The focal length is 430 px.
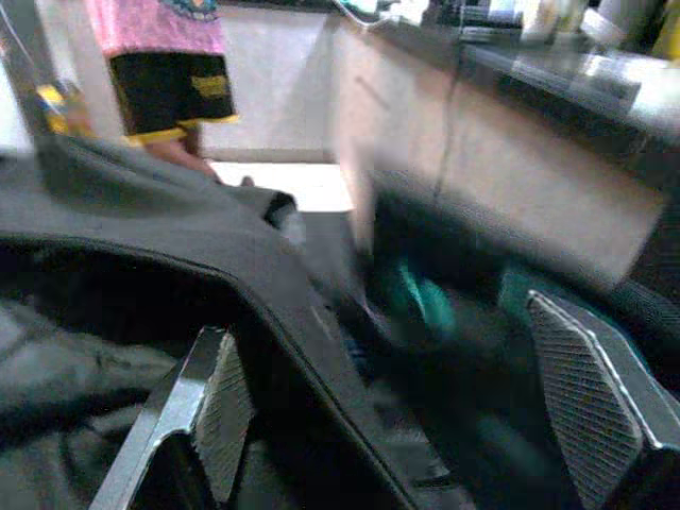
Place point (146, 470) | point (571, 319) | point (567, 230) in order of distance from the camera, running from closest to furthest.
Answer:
point (146, 470) < point (571, 319) < point (567, 230)

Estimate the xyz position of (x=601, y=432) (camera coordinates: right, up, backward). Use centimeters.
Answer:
(4.4, -3.0, -7.3)

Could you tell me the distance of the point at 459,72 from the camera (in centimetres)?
82.1

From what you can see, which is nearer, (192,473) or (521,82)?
(192,473)

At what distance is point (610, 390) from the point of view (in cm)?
7.3

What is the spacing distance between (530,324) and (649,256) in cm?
32.0

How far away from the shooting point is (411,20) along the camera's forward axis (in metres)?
1.029

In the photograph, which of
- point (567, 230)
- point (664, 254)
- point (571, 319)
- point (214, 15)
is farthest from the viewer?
point (214, 15)

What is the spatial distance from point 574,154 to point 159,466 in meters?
0.568

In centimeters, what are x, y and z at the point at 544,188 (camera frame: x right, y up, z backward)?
(27.4, 9.1, -58.2)

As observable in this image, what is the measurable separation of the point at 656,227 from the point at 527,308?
0.328 metres

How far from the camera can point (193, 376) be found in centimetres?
8.0

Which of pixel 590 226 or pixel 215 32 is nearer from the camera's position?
pixel 590 226

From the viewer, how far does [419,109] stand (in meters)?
1.019

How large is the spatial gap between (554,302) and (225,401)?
0.074 metres

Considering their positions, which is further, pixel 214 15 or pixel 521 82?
pixel 214 15

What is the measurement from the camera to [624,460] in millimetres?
67

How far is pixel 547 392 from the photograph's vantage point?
0.093 m

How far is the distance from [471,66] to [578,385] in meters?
0.812

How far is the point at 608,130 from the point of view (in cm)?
46.3

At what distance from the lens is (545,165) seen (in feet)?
1.897

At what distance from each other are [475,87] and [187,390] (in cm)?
80.8

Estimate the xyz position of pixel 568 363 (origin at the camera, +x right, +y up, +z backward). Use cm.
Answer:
(4.5, -2.2, -8.6)
